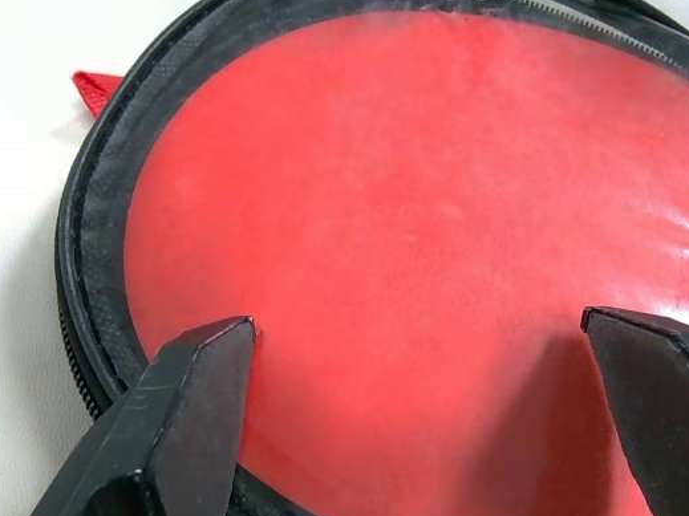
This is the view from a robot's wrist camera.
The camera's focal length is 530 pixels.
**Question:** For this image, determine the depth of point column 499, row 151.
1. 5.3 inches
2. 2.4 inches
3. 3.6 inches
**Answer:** 1. 5.3 inches

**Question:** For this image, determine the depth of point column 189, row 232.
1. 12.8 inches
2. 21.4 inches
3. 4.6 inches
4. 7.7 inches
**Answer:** 3. 4.6 inches

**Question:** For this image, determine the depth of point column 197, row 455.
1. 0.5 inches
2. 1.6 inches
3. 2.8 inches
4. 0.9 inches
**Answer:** 3. 2.8 inches

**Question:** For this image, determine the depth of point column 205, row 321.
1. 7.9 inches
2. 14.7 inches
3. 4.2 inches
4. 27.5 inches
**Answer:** 3. 4.2 inches

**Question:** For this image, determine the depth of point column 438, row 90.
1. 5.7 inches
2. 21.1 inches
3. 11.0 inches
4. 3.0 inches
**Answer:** 1. 5.7 inches

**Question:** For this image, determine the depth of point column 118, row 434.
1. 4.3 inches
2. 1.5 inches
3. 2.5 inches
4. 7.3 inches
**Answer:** 3. 2.5 inches

